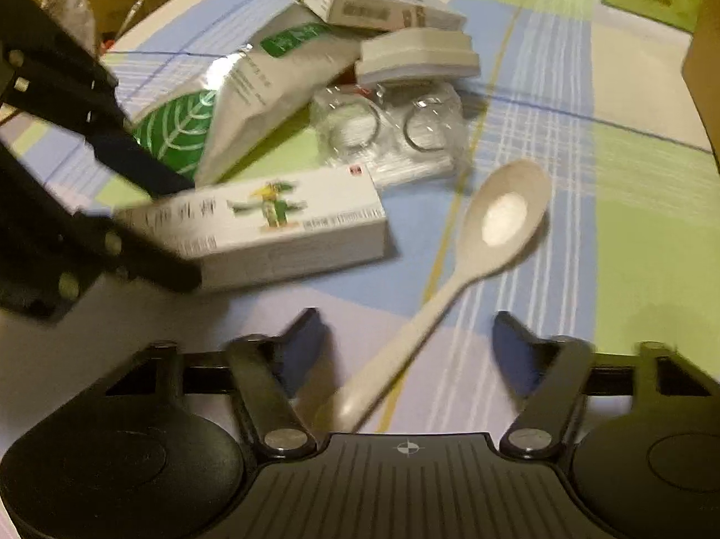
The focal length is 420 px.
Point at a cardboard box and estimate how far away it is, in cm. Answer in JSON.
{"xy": [283, 228], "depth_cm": 16.1}
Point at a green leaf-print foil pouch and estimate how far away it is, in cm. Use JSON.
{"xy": [208, 122], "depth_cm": 20.7}
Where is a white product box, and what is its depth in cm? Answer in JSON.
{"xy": [379, 4], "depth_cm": 25.9}
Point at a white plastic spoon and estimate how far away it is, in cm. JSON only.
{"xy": [506, 213], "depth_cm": 19.0}
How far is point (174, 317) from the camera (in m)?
0.17
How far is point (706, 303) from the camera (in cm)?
16.8
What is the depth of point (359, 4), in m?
0.25
